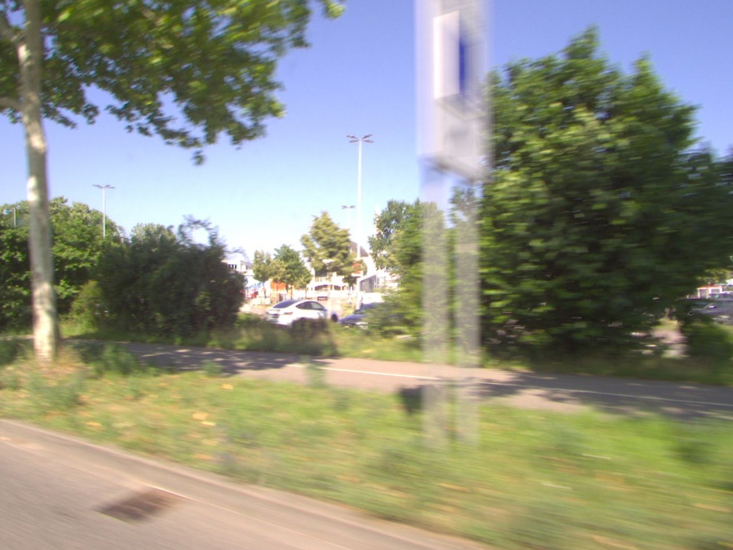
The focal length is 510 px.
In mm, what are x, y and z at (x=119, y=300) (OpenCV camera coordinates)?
(-9370, 949, 18898)

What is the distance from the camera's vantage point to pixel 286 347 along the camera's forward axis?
1386cm

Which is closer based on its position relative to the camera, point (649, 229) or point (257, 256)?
point (649, 229)

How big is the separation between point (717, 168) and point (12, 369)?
44.0ft

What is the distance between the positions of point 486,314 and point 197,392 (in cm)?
643

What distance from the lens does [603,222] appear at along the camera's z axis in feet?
34.4

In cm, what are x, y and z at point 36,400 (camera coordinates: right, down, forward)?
(-393, 143, 584)

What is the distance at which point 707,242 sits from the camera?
31.6ft

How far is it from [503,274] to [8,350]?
410 inches

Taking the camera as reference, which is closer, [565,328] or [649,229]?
[649,229]

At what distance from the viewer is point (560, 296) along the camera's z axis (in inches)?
392

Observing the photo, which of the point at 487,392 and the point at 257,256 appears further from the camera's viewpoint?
the point at 257,256

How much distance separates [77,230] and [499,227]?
20583 millimetres

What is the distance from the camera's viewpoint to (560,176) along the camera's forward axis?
1078 cm

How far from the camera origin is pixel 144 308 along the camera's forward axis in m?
19.5

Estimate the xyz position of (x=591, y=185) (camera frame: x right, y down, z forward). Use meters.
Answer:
(4.22, -1.60, 9.99)

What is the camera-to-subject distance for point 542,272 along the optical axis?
10.7 m

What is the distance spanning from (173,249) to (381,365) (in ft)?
40.7

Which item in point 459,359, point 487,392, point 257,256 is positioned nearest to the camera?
point 487,392

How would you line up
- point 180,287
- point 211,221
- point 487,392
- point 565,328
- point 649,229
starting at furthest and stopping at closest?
point 211,221
point 180,287
point 565,328
point 649,229
point 487,392

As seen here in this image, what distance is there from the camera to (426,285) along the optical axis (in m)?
12.9

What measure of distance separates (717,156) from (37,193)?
12.5m

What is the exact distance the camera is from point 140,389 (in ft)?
24.1
